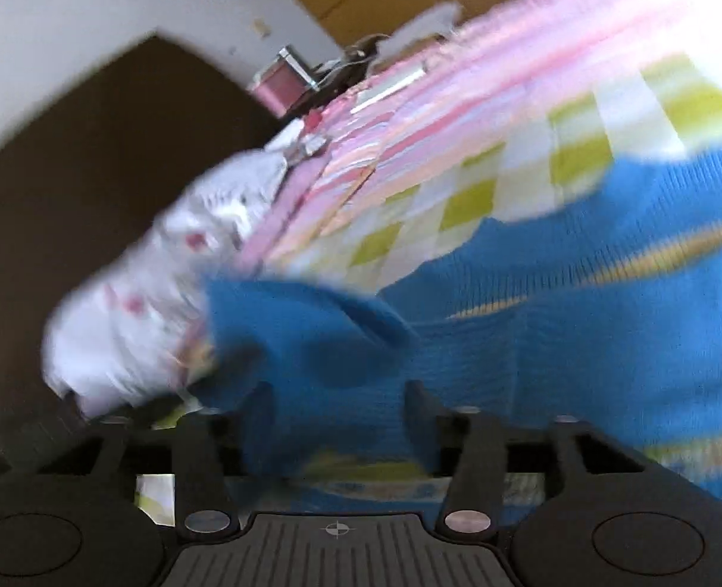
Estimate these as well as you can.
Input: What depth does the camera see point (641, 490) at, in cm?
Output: 6
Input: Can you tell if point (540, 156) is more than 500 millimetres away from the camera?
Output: no
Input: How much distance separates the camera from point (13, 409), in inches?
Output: 28
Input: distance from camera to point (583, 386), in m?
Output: 0.19
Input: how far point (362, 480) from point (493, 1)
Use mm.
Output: 2130
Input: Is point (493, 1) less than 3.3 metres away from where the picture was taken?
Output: yes
